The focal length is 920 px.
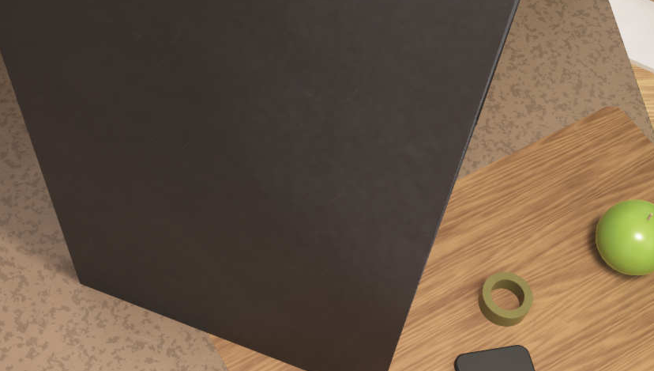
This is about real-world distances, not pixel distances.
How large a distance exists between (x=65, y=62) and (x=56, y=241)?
358 millimetres

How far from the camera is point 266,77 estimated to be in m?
0.51

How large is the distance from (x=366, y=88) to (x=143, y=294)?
419 millimetres

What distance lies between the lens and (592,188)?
96.7 centimetres

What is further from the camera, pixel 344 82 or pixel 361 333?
pixel 361 333

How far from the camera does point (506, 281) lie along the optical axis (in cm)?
88.3

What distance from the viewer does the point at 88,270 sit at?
83.3 centimetres

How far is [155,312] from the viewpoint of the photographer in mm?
856

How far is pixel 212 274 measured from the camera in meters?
0.74

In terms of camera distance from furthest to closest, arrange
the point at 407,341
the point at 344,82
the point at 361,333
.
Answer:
the point at 407,341
the point at 361,333
the point at 344,82

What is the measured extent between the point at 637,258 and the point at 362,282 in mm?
335

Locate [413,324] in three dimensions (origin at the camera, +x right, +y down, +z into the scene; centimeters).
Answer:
(8.1, 13.1, 86.9)

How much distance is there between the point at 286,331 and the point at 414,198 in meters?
0.27

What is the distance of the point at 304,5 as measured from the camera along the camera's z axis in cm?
45.4

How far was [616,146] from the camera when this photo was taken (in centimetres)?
99.9

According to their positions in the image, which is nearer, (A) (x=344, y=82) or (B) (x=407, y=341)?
(A) (x=344, y=82)

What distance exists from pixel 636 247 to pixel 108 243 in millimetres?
481

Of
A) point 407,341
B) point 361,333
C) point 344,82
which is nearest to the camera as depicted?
point 344,82

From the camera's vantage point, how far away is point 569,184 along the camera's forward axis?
968 millimetres

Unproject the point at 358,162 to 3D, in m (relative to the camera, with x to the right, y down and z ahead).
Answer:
(0.019, -0.013, 0.544)

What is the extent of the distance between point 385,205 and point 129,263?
0.996 feet

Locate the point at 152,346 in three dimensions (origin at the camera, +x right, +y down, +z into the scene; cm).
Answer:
(-15.8, 14.6, 84.0)
